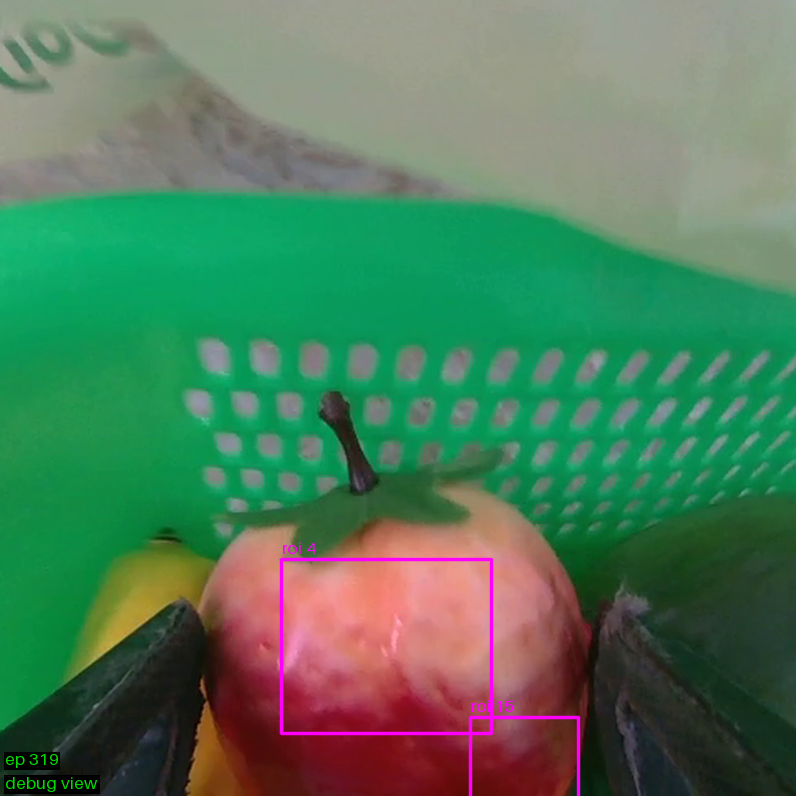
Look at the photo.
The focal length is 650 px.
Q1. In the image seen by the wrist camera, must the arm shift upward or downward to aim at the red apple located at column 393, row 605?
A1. Up

